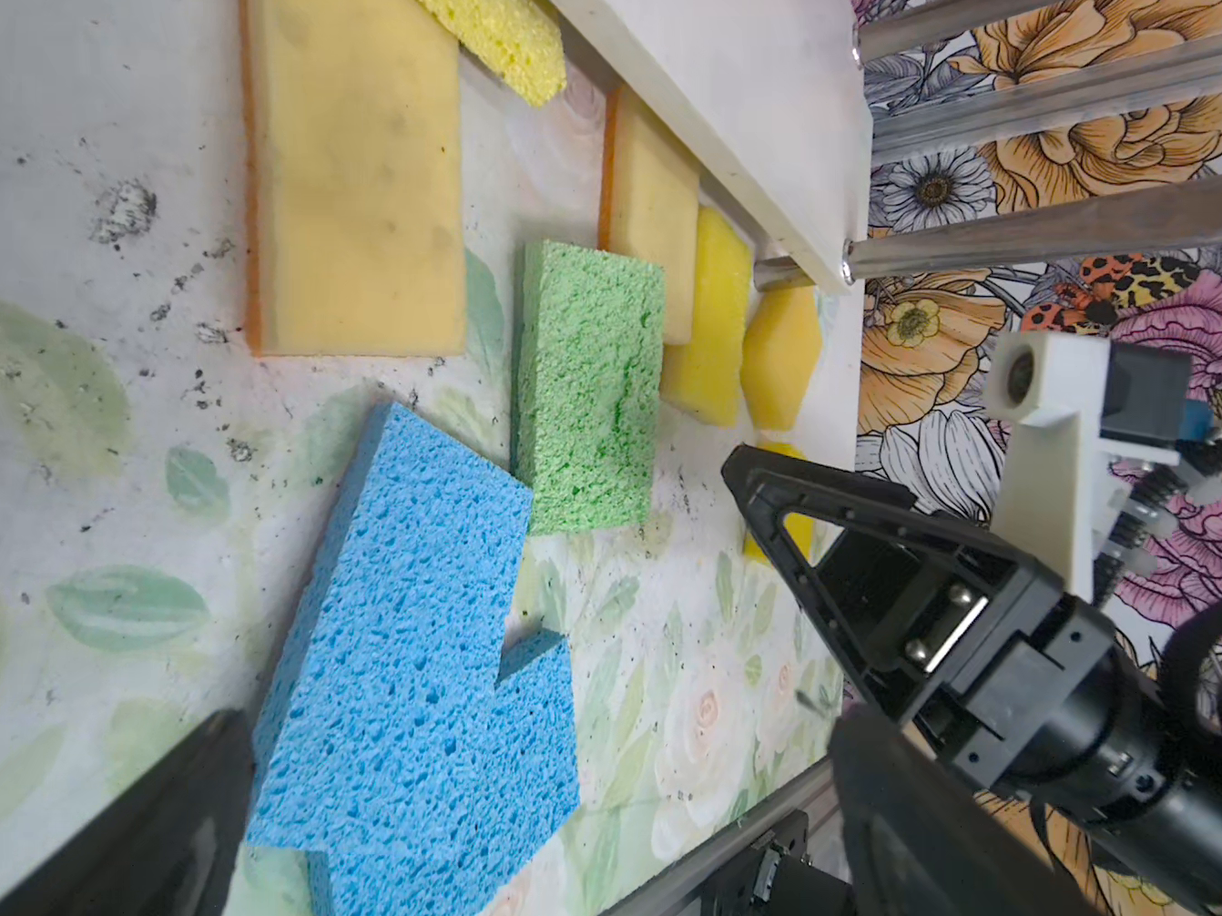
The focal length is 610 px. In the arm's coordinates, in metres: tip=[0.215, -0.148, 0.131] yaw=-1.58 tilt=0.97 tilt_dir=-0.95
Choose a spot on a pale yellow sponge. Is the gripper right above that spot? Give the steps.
Pale yellow sponge: pixel (697, 384)
Spot straight below the gripper: (207, 603)
Offset right in the image ~ 0.264 m
Offset up in the image ~ 0.069 m
Image right, in the arm's axes = (cos(yaw), sin(yaw)) = (cos(-1.58), sin(-1.58)) = (-0.009, -1.000)
Image up, in the arm's axes = (-sin(yaw), cos(yaw)) = (1.000, -0.009)
Move = offset right * image right + offset up * image up = 0.264 * (-0.009, -1.000) + 0.069 * (1.000, -0.009) = (0.067, -0.265) m
Goal = tip + move = (0.215, -0.148) + (0.067, -0.265) = (0.282, -0.413) m
Length of the move = sqrt(0.067**2 + (-0.265)**2) = 0.273 m
Lined up (within 0.02 m)? 0.273 >= 0.02, so no
